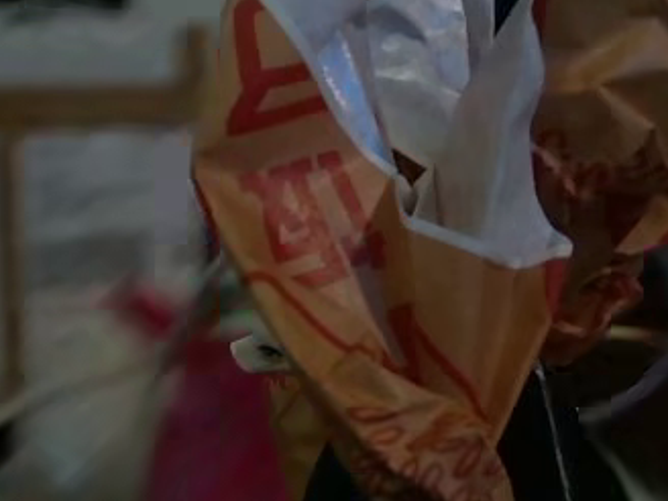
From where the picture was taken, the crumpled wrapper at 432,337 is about 68 mm away.
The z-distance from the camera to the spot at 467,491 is 62 mm.
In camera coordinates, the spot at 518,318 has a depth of 67 mm.
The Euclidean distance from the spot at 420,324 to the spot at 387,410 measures 9 mm.
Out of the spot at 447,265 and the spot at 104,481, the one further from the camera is the spot at 104,481.
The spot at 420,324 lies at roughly 68 mm from the camera.
